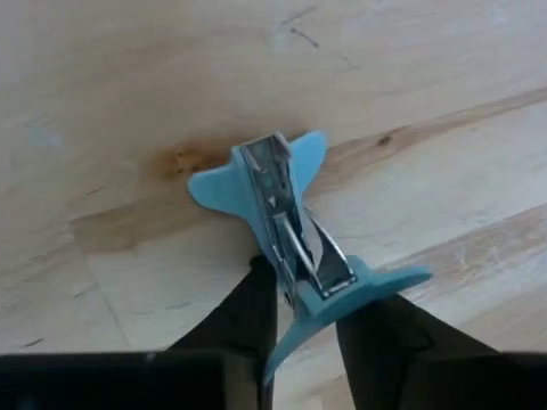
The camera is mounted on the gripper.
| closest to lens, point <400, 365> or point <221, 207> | Point <400, 365> |
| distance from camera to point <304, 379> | 13.9 centimeters |
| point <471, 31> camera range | 10.3 centimeters |
